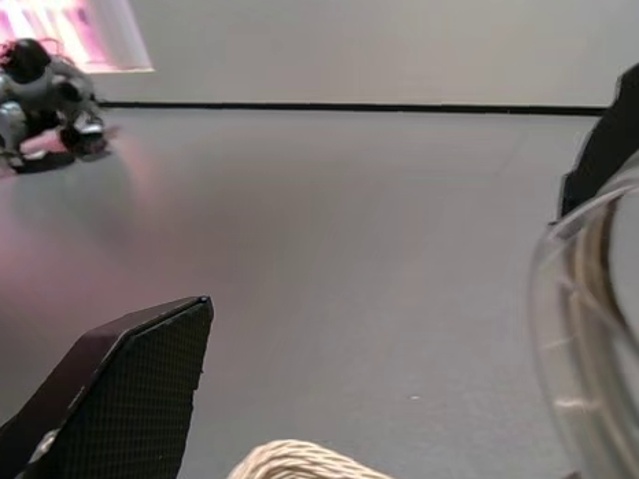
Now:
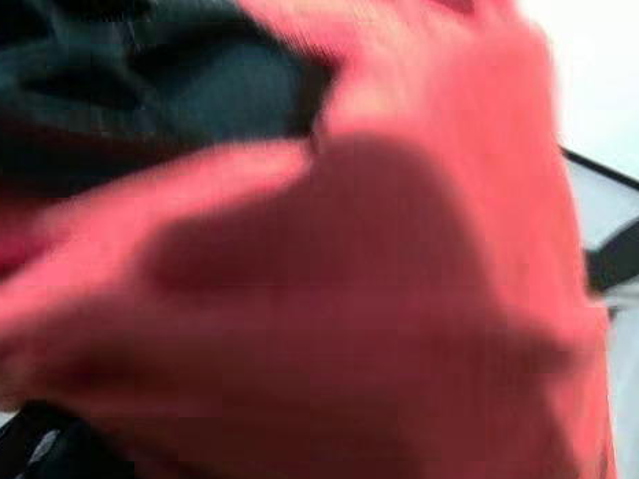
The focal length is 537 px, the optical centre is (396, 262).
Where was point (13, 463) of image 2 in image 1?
on the gripper
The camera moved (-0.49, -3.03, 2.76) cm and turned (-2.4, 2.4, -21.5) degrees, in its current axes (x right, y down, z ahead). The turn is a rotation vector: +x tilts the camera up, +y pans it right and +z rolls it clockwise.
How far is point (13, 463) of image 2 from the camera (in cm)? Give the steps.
Match in image 1: it moves with the camera, so can't triangulate
Estimated depth ≈ 5.5 cm
